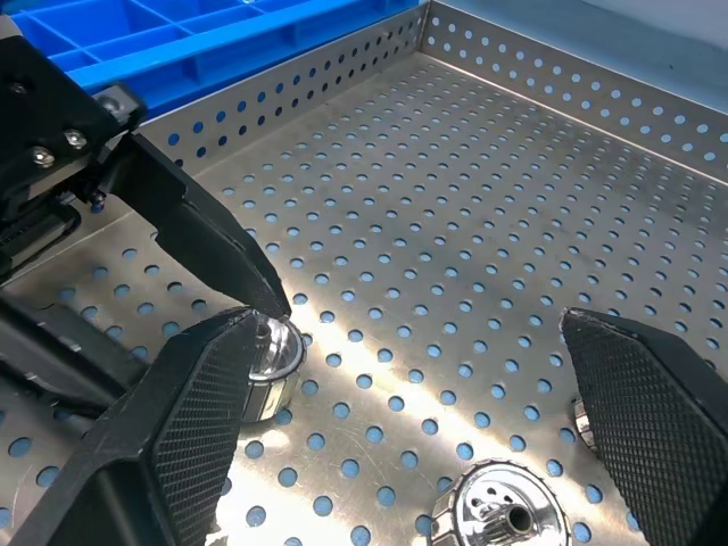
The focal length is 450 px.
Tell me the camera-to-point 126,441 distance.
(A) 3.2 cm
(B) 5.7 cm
(B)

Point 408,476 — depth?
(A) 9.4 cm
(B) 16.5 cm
(B)

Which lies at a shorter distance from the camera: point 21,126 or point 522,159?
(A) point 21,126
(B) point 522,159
(A)

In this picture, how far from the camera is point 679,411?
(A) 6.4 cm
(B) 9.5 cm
(A)

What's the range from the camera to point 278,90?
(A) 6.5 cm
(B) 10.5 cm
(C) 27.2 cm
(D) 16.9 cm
(C)

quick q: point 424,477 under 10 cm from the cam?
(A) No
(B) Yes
(A)

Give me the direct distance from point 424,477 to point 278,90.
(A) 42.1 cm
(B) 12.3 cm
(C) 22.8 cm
(C)

